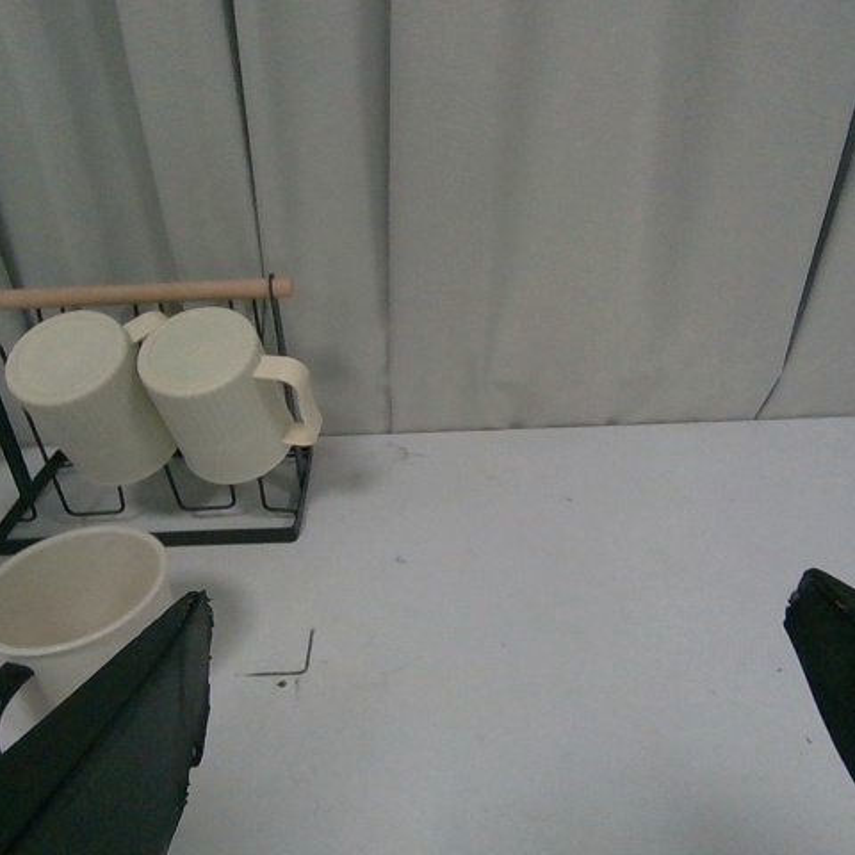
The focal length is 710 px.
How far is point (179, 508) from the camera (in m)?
0.54
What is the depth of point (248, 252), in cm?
52.7
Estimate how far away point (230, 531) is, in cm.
51.7
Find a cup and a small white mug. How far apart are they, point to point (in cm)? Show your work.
Cup: at (212, 383), depth ≈ 41.8 cm
Small white mug: at (59, 610), depth ≈ 39.6 cm
Gap across the image ≈ 15.2 cm
Depth gap = 41.8 − 39.6 = 2.2 cm
Straight-line distance = √(gap across the image² + depth gap²) = √(15.2² + 2.2²) = 15.4 cm
